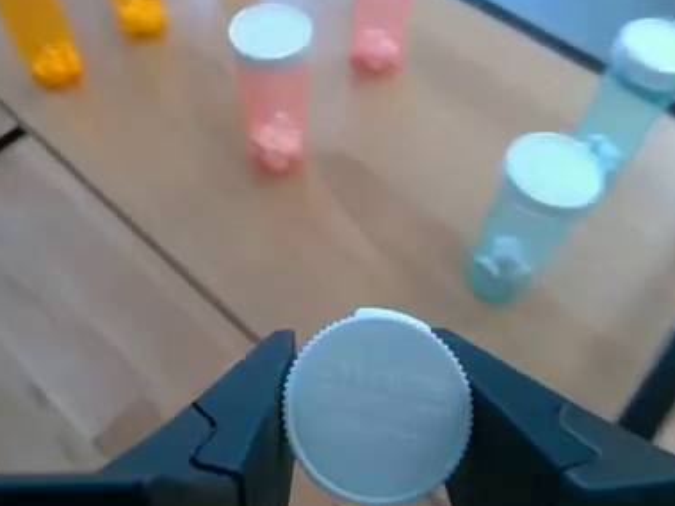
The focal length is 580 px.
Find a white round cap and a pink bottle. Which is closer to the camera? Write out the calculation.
White round cap: at (376, 394), depth: about 8.0 cm
Pink bottle: at (269, 31), depth: about 18.4 cm
Depths: 8.0 < 18.4
Closer: white round cap
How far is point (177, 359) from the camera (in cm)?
34.7
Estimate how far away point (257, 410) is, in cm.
7.3
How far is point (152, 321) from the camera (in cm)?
35.8
